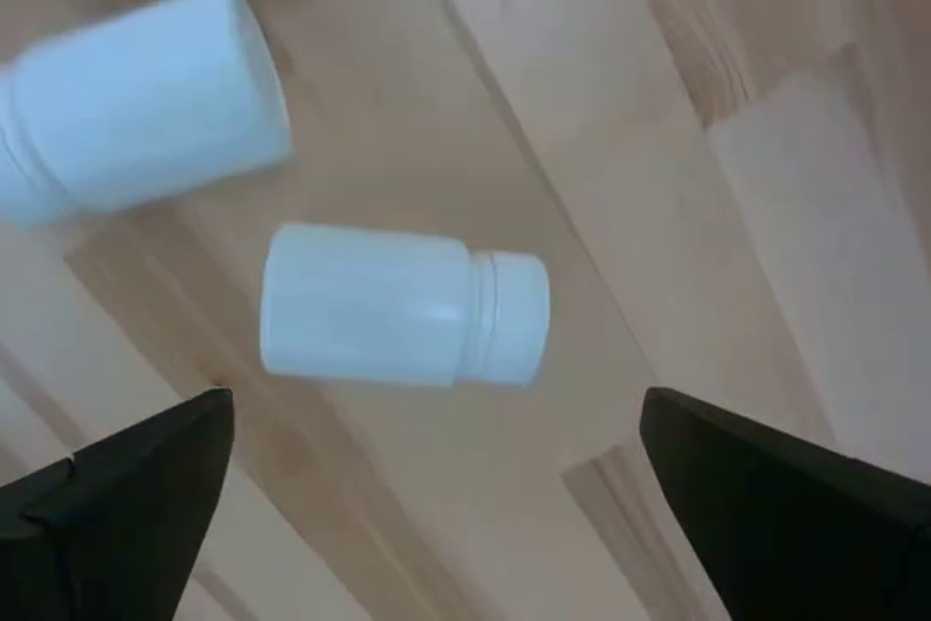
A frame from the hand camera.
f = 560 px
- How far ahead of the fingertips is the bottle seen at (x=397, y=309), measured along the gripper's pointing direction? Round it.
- 0.03 m.
